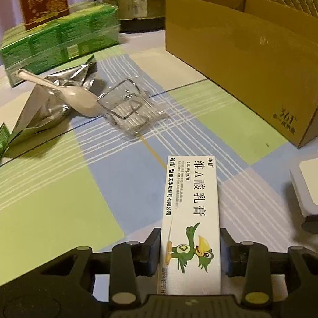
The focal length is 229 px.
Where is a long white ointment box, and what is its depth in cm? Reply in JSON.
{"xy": [192, 209], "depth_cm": 15.0}
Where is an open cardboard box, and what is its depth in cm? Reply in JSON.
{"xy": [256, 57], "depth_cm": 23.8}
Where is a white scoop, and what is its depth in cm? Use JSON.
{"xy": [74, 95], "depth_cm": 24.2}
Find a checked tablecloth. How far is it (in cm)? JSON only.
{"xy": [43, 204], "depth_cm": 19.0}
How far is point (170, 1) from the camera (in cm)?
30.8
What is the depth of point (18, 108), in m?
0.279
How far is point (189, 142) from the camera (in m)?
0.251
